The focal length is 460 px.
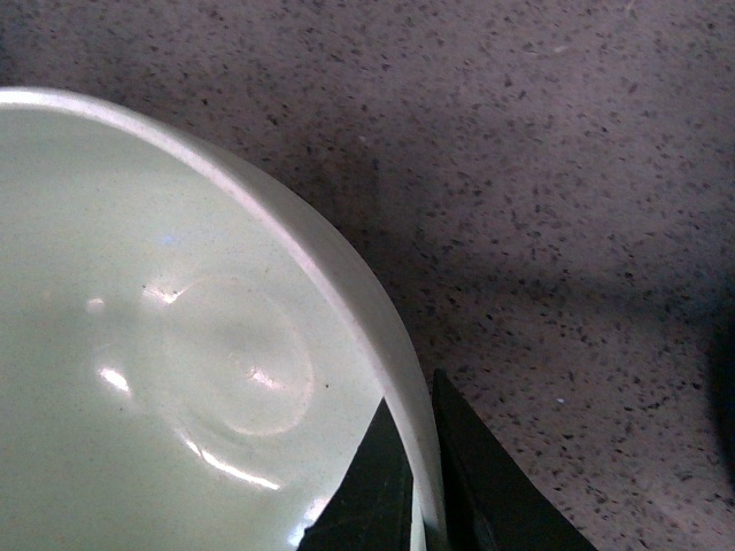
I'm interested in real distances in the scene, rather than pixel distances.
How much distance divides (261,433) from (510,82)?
0.14m

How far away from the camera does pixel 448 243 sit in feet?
0.49

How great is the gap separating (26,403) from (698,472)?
20.3cm

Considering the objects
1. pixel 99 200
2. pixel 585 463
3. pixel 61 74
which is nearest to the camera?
pixel 99 200

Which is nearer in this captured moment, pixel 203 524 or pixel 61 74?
pixel 203 524

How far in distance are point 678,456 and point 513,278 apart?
0.238 feet

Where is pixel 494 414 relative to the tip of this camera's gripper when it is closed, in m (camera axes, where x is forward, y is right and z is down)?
(0.043, 0.032, 0.020)

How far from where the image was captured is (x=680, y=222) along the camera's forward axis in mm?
144

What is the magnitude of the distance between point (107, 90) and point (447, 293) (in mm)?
141

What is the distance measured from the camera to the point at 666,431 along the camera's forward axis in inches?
5.46

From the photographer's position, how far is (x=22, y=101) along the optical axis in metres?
0.07

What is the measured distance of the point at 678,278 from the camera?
14.3cm

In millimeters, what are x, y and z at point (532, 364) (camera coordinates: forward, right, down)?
(144, 52, 26)

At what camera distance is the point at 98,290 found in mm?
137

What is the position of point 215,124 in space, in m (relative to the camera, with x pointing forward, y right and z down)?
(0.160, -0.054, -0.055)

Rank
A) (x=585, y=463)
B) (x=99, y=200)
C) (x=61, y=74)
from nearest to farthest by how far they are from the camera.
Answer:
(x=99, y=200)
(x=585, y=463)
(x=61, y=74)

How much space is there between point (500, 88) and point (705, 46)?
0.223 feet

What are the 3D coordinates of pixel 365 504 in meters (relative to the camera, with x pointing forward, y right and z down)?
(0.063, 0.000, 0.031)

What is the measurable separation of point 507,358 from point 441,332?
0.02 metres

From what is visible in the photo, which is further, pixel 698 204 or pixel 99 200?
pixel 698 204

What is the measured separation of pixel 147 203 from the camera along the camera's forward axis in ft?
0.39

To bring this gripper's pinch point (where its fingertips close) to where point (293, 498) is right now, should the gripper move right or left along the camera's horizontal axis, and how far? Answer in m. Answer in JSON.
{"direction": "left", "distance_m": 0.030}

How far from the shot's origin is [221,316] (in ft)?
0.45

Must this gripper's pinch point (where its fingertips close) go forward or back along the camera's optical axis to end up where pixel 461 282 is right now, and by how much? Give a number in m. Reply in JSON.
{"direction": "forward", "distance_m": 0.048}

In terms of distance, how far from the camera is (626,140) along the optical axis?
14.8 cm

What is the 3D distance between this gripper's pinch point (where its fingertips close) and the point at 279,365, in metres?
0.05
